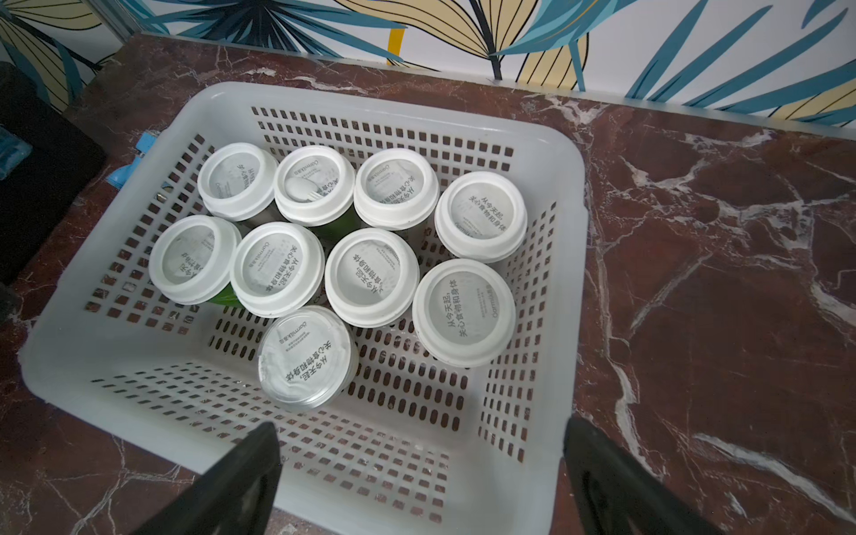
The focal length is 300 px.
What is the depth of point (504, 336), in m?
0.201
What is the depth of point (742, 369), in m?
0.254
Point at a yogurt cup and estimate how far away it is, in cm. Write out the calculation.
Location: (462, 299)
Endpoints: (413, 311), (514, 315)
Size in pixels = √((514 − 413)² + (315 − 311)²) = 101 px
Physical size ≈ 6.9 cm
Distance from the camera = focal length × physical size / size in pixels = 300 × 6.9 / 101 = 20.5 cm
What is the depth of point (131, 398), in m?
0.194
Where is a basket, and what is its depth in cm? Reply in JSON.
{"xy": [432, 450], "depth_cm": 22.7}
